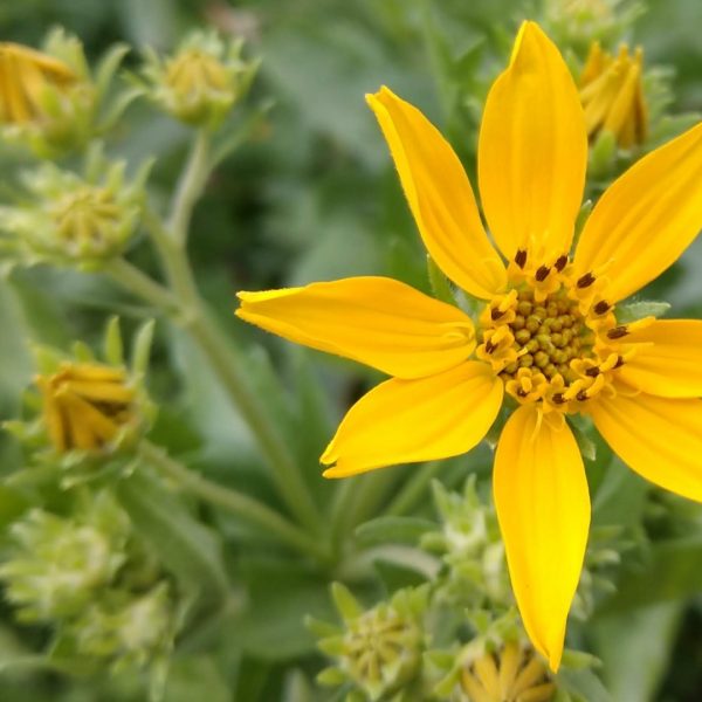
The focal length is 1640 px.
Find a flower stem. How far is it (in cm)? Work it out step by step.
Position in the image: (226, 367)
Edge pixels: (144, 215), (319, 529)
Apparent size = sqrt((319 - 144)**2 + (529 - 215)**2) = 359 px
True size ~ 3.8 cm
Distance = focal length * true size / apparent size = 1640 * 3.8 / 359 = 17.4 cm
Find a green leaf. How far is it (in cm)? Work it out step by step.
Position in the image: (176, 536)
Edge pixels: (129, 476), (224, 599)
Apparent size = sqrt((224 - 129)**2 + (599 - 476)**2) = 155 px
True size ~ 1.6 cm
Distance = focal length * true size / apparent size = 1640 * 1.6 / 155 = 16.9 cm
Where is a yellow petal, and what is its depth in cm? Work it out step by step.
Position in the image: (542, 522)
Edge pixels: (530, 405), (553, 669)
Apparent size = sqrt((553 - 530)**2 + (669 - 405)**2) = 265 px
True size ~ 2.2 cm
Distance = focal length * true size / apparent size = 1640 * 2.2 / 265 = 13.6 cm
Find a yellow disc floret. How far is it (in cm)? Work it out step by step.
Position in the image: (552, 335)
Edge pixels: (515, 256), (587, 399)
Apparent size = sqrt((587 - 515)**2 + (399 - 256)**2) = 160 px
True size ~ 1.4 cm
Distance = focal length * true size / apparent size = 1640 * 1.4 / 160 = 14.3 cm
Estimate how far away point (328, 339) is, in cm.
13.2
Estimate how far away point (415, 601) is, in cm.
15.2
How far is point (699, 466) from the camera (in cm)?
13.9
